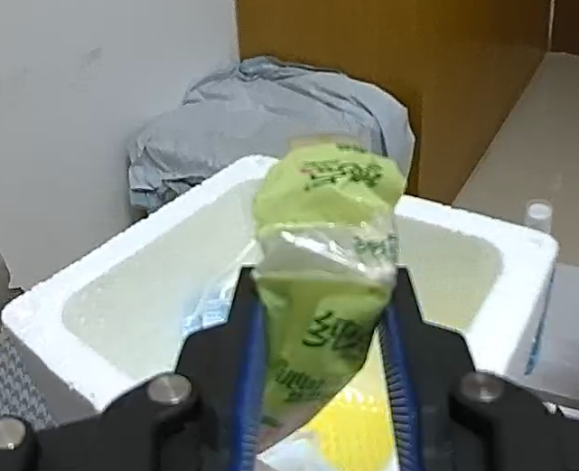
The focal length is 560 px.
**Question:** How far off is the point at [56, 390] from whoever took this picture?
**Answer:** 7.8 in.

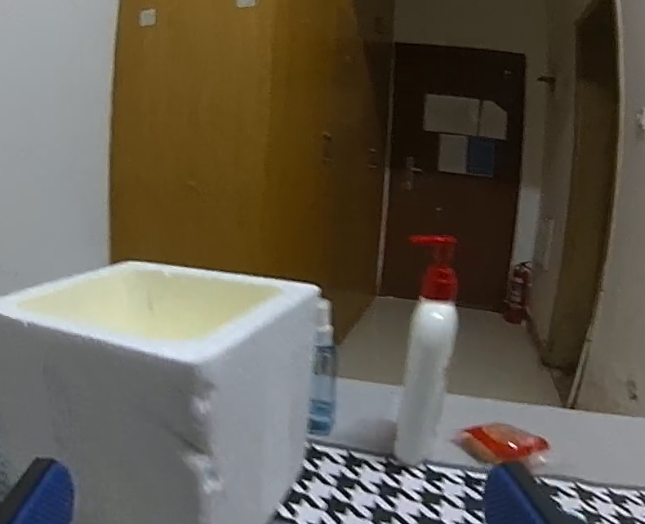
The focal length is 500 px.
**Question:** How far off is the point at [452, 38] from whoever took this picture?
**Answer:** 142.8 in.

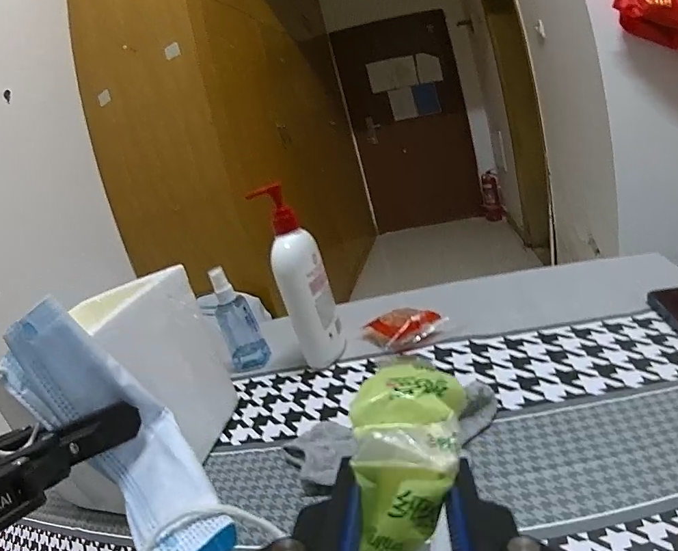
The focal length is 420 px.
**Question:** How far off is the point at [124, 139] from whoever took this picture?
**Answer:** 58.8 in.

